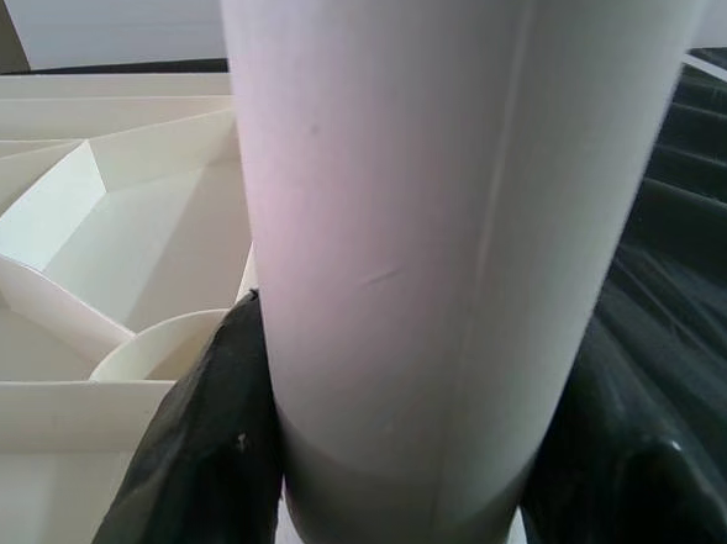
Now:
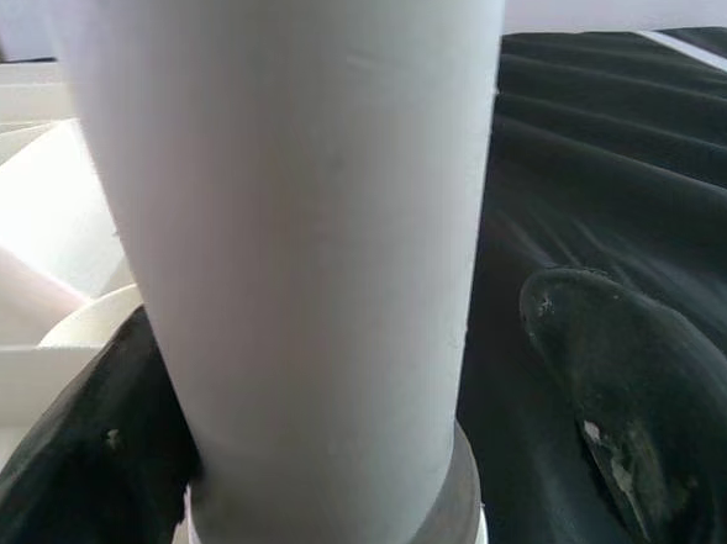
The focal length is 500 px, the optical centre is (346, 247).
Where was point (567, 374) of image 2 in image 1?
on the gripper
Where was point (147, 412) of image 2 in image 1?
on the gripper
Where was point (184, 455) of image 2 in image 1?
on the gripper
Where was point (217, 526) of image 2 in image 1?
on the gripper
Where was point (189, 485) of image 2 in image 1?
on the gripper
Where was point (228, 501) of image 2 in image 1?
on the gripper
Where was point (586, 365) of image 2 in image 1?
on the gripper
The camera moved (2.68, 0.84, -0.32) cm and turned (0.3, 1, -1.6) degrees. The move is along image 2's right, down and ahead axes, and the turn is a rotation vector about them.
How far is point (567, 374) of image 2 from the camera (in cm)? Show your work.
Match in image 1: it moves with the camera, so can't triangulate
Estimated depth ≈ 8.2 cm
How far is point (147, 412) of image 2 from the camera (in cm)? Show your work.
Match in image 1: it moves with the camera, so can't triangulate
Estimated depth ≈ 6.2 cm
